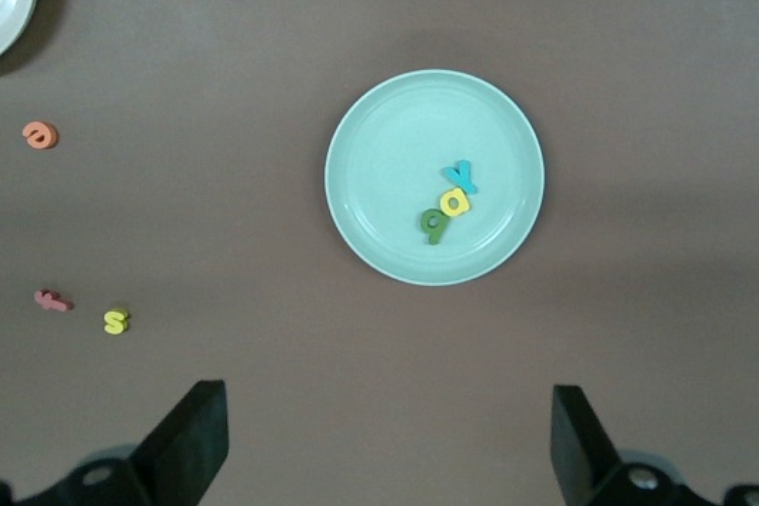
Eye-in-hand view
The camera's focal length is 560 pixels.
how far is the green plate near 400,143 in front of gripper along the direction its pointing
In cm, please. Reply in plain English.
In the pointing direction, the distance still to close between the jaws and the green plate near 400,143 is 36.3 cm.
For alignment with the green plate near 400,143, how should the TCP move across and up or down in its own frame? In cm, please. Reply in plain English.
In the tool frame, pointing the fingers straight at the green plate near 400,143 calls for a shift of 1.4 cm to the left and 6.6 cm up.
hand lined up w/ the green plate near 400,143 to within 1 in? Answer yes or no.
No.
